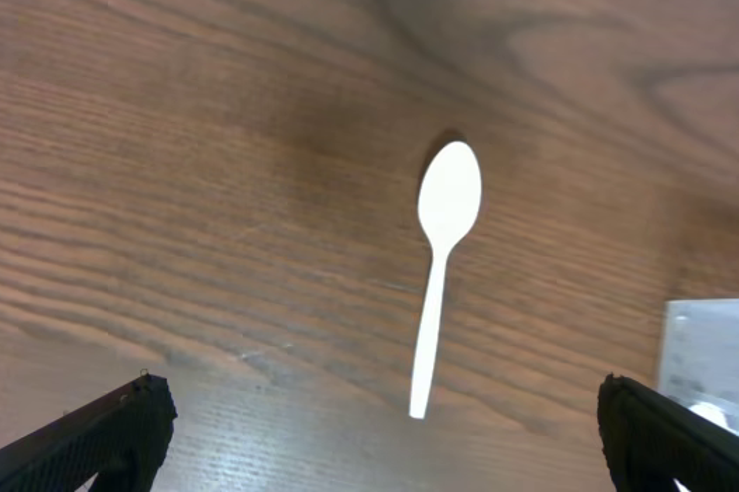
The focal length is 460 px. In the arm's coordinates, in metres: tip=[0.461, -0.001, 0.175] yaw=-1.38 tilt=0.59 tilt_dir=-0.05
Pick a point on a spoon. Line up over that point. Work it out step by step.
Spoon: pixel (450, 185)
Where the gripper would land: (330, 331)
Gap right in the picture: about 0.074 m
Gap up in the picture: about 0.092 m
Picture right, in the arm's axes = (cos(yaw), sin(yaw)) = (cos(-1.38), sin(-1.38)) = (0.190, -0.982)
Picture up, in the arm's axes = (-sin(yaw), cos(yaw)) = (0.982, 0.190)
Move = gap right * picture right + gap up * picture up = 0.074 * (0.190, -0.982) + 0.092 * (0.982, 0.190) = (0.104, -0.055) m
New position = tip + move = (0.461, -0.001) + (0.104, -0.055) = (0.565, -0.056) m
Distance to move = sqrt(0.104^2 + (-0.055)^2) = 0.118 m
Lined up before the move (within 0.02 m)? 0.118 >= 0.02, so no
